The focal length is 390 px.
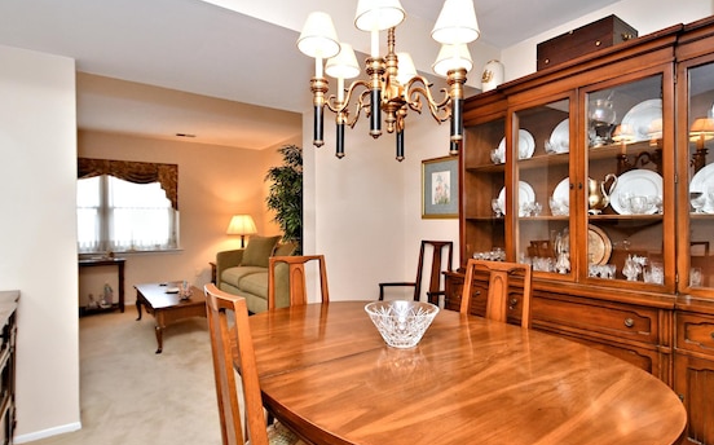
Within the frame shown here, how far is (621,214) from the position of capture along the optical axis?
201 centimetres

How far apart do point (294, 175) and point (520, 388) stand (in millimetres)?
3604

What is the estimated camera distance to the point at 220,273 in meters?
5.65

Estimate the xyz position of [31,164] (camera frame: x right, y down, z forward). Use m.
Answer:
(-1.81, -0.32, 2.26)

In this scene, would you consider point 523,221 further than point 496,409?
Yes

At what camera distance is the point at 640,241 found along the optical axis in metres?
1.94

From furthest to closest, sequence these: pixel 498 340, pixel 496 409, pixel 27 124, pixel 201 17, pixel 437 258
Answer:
pixel 437 258, pixel 27 124, pixel 201 17, pixel 498 340, pixel 496 409

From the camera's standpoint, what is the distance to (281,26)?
6.40 ft

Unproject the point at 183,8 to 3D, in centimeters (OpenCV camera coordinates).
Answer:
(-77, -95, 181)

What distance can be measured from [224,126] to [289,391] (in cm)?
477

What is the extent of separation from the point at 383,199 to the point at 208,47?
79.0 inches

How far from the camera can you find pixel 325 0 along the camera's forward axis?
209 centimetres

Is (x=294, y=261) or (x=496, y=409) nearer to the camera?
(x=496, y=409)

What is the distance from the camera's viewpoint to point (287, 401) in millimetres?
929

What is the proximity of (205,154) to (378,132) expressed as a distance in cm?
557

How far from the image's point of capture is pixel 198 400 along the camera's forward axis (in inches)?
105

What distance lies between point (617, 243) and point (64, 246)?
10.3ft

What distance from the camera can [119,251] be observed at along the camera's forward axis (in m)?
5.73

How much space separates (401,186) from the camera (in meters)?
3.84

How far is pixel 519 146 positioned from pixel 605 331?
3.90 feet

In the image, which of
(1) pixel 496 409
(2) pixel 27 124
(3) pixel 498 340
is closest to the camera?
(1) pixel 496 409

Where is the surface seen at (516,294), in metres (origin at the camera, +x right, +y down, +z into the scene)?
(0.93, 0.42, 2.21)

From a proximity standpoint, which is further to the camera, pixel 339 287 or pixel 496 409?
pixel 339 287
